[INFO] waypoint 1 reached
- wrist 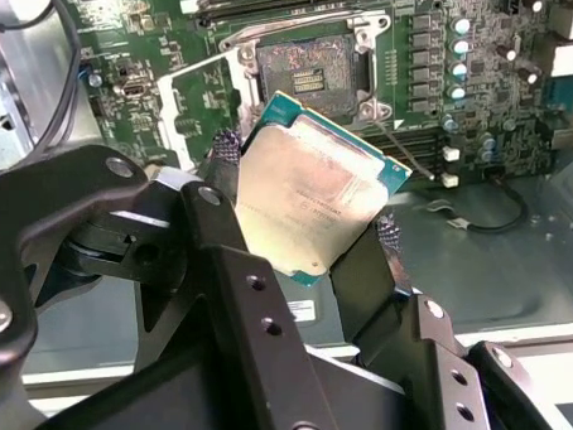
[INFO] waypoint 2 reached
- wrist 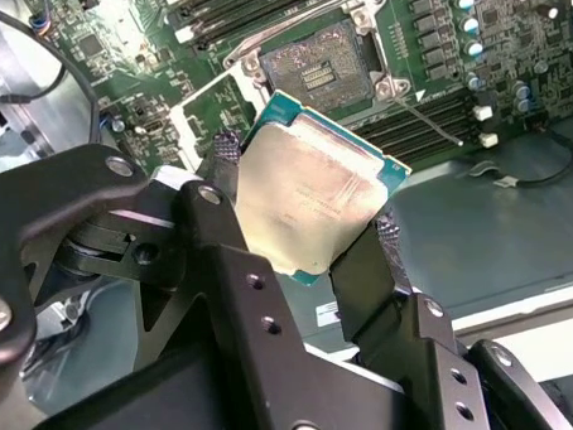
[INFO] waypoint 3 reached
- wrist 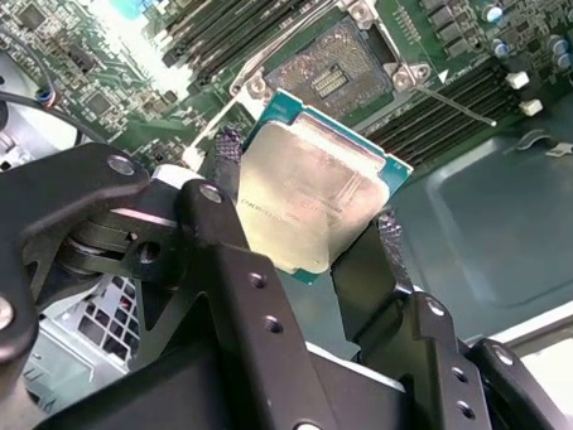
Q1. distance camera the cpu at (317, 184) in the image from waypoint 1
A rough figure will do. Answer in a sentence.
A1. The camera depth at the cpu at (317, 184) in the image from waypoint 1 is 14 cm.

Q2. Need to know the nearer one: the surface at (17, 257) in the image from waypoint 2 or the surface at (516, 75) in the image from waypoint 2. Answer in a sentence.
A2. Checking the surface at (17, 257) in the image from waypoint 2 against the surface at (516, 75) in the image from waypoint 2, the one with less depth is the surface at (17, 257) in the image from waypoint 2.

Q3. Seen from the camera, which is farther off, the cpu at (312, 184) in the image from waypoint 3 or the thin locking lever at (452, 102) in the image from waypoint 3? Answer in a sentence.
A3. Out of the cpu at (312, 184) in the image from waypoint 3 and the thin locking lever at (452, 102) in the image from waypoint 3, the one further from the camera is the thin locking lever.

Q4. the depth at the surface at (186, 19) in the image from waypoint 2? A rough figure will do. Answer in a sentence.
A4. The image puts the surface at (186, 19) in the image from waypoint 2 at a depth of 29 cm.

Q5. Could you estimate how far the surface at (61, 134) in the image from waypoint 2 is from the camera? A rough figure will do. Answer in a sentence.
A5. In camera coordinates, the surface at (61, 134) in the image from waypoint 2 has a depth of 35 cm.

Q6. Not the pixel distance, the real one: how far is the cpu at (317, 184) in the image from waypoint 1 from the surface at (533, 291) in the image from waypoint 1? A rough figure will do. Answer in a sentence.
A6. The actual distance between the cpu at (317, 184) in the image from waypoint 1 and the surface at (533, 291) in the image from waypoint 1 is close to 18 cm.

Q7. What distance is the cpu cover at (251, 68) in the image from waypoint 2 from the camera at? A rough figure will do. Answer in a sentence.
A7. From the lens, the cpu cover at (251, 68) in the image from waypoint 2 is about 31 cm away.

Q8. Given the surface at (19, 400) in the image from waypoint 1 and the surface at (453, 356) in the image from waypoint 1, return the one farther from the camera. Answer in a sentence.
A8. Of the surface at (19, 400) in the image from waypoint 1 and the surface at (453, 356) in the image from waypoint 1, the one farther from the camera is the surface at (453, 356) in the image from waypoint 1.

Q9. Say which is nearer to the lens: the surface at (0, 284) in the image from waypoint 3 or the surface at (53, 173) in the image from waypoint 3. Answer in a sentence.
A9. Of the surface at (0, 284) in the image from waypoint 3 and the surface at (53, 173) in the image from waypoint 3, the lower depth value goes to the surface at (0, 284) in the image from waypoint 3.

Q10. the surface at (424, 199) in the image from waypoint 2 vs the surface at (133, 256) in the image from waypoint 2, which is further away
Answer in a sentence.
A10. Looking at the surface at (424, 199) in the image from waypoint 2 and the surface at (133, 256) in the image from waypoint 2, the one further back is the surface at (424, 199) in the image from waypoint 2.

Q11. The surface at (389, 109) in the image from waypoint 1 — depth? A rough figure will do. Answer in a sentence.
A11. The surface at (389, 109) in the image from waypoint 1 is at a depth of 33 cm.

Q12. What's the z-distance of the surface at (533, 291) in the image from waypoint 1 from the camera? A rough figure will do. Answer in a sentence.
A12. The camera depth at the surface at (533, 291) in the image from waypoint 1 is 27 cm.

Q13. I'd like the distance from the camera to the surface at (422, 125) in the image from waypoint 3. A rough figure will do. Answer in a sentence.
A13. The estimated depth of the surface at (422, 125) in the image from waypoint 3 from the camera is 31 cm.

